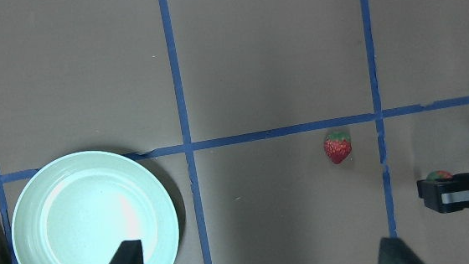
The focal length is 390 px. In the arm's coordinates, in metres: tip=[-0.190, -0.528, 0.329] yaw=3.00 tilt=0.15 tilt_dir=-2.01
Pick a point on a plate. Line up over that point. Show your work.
Plate: pixel (94, 200)
Spot straight below the gripper: (236, 169)
Error right in the picture ≈ -0.169 m
Error up in the picture ≈ -0.033 m
Picture right, in the arm's axes = (cos(yaw), sin(yaw)) = (cos(3.00), sin(3.00)) = (-0.990, 0.141)
Picture up, in the arm's axes = (-sin(yaw), cos(yaw)) = (-0.141, -0.990)
Move = error right × picture right + error up × picture up = -0.169 × (-0.990, 0.141) + (-0.033) × (-0.141, -0.990) = (0.172, 0.009) m
Goal = tip + move = (-0.190, -0.528) + (0.172, 0.009) = (-0.018, -0.519) m
Length of the move = √(0.172² + 0.009²) = 0.172 m
Lined up before the move (within 0.02 m)? 0.172 ≥ 0.02, so no
